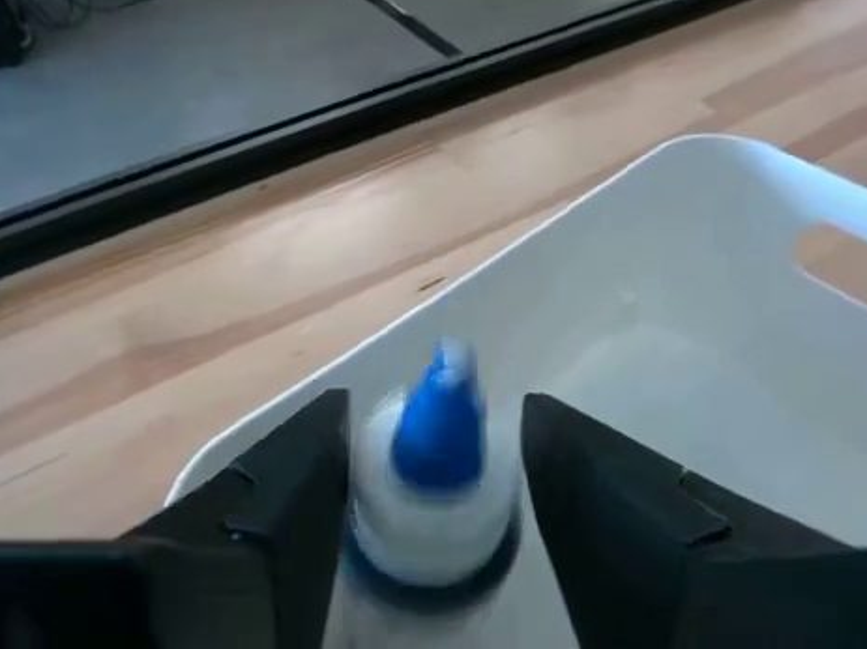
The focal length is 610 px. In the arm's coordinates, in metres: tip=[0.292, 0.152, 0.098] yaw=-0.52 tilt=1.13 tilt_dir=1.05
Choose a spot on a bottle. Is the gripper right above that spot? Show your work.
Bottle: pixel (435, 470)
Spot straight below the gripper: (423, 613)
Offset right in the picture ~ -0.004 m
Offset up in the picture ~ -0.016 m (measured in the arm's xy plane; from this camera angle, the point appears above the landing spot)
Picture right, in the arm's axes = (cos(yaw), sin(yaw)) = (cos(-0.52), sin(-0.52)) = (0.868, -0.497)
Picture up, in the arm's axes = (-sin(yaw), cos(yaw)) = (0.497, 0.868)
Move = offset right * picture right + offset up * picture up = -0.004 * (0.868, -0.497) + (-0.016) * (0.497, 0.868) = (-0.011, -0.012) m
Target = tip + move = (0.292, 0.152) + (-0.011, -0.012) = (0.281, 0.140) m
Distance to move = sqrt((-0.011)**2 + (-0.012)**2) = 0.016 m
Lined up (within 0.02 m)? 0.016 < 0.02, so yes
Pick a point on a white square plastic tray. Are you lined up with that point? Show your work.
White square plastic tray: pixel (763, 331)
Spot straight below the gripper: (423, 613)
Offset right in the picture ~ 0.115 m
Offset up in the picture ~ 0.076 m
Picture right, in the arm's axes = (cos(yaw), sin(yaw)) = (cos(-0.52), sin(-0.52)) = (0.868, -0.497)
Picture up, in the arm's axes = (-sin(yaw), cos(yaw)) = (0.497, 0.868)
Move = offset right * picture right + offset up * picture up = 0.115 * (0.868, -0.497) + 0.076 * (0.497, 0.868) = (0.138, 0.009) m
Target = tip + move = (0.292, 0.152) + (0.138, 0.009) = (0.430, 0.161) m
Distance to move = sqrt(0.138**2 + 0.009**2) = 0.138 m
Lined up (within 0.02 m)? 0.138 >= 0.02, so no
